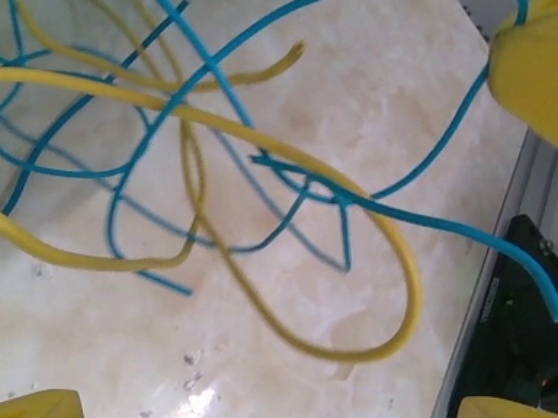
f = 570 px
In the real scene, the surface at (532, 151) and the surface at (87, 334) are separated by 445 millimetres, point to point.
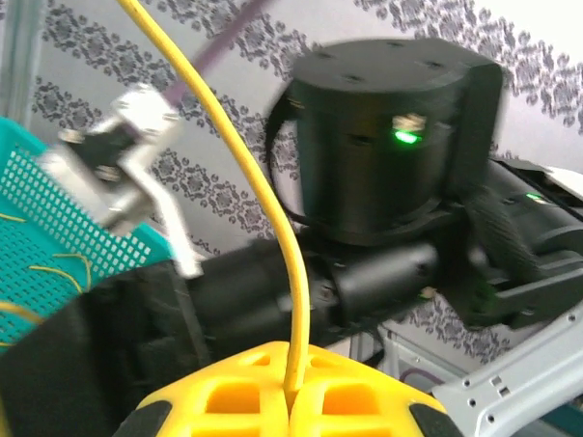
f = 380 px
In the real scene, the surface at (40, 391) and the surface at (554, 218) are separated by 210 millimetres, point to point.
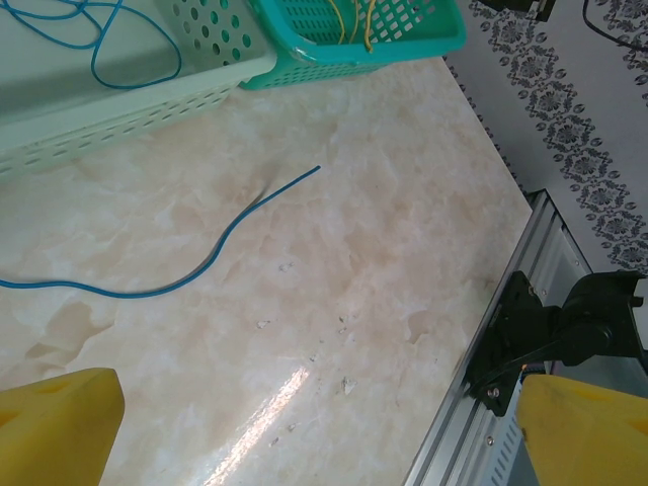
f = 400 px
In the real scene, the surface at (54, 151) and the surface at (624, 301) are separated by 469 millimetres, point to point.
